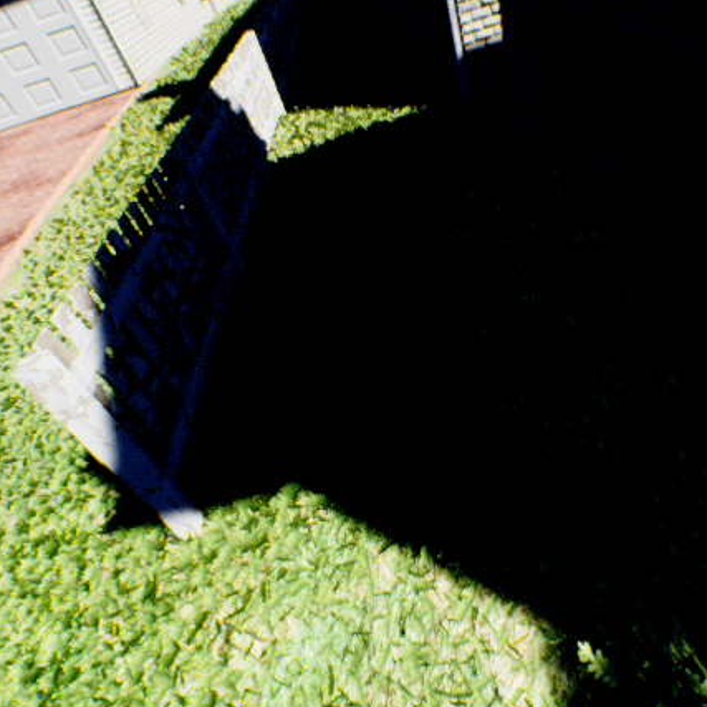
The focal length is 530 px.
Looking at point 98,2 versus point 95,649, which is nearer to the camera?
point 95,649

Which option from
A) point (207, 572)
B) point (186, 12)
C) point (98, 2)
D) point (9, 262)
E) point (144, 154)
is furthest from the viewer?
point (186, 12)

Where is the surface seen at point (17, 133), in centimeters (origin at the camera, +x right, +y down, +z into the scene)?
(-956, -634, 1645)

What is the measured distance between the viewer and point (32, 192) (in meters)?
11.0

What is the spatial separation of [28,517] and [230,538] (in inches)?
90.3

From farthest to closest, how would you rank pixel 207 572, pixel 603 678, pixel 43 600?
pixel 43 600
pixel 207 572
pixel 603 678

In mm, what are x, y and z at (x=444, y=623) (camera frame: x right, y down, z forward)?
(453, 1309, 2523)

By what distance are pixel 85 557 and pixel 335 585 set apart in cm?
190

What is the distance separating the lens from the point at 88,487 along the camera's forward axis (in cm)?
409

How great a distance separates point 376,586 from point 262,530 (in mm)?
826

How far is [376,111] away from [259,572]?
715 centimetres

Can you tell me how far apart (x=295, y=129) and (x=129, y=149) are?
175 inches

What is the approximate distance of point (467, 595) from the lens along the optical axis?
8.38ft

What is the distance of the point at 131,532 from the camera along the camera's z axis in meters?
3.38

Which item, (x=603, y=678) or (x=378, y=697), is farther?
(x=378, y=697)

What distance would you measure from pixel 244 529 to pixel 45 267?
6.69m

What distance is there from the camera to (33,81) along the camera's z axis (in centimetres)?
1629

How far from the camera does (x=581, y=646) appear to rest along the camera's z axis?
203cm

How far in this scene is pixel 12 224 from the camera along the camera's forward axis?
997 centimetres

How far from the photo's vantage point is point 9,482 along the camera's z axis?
531 centimetres

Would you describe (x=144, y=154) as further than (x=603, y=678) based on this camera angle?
Yes

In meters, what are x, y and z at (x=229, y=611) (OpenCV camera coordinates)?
(-0.63, 1.35, 2.84)

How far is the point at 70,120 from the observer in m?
15.7
